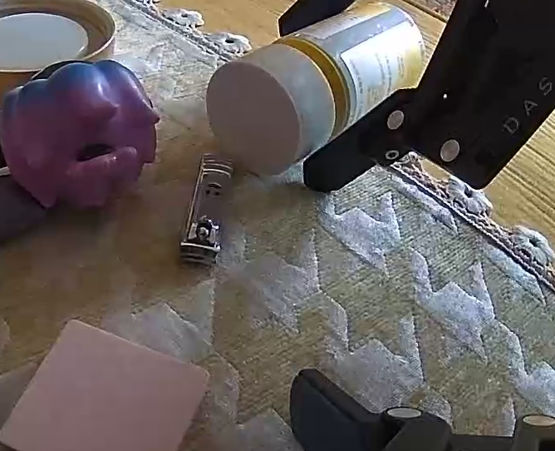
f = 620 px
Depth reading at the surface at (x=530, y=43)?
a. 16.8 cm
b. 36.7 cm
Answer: a. 16.8 cm
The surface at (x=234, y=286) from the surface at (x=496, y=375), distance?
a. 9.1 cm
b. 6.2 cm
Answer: a. 9.1 cm
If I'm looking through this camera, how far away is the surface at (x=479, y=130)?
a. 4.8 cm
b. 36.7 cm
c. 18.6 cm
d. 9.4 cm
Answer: c. 18.6 cm
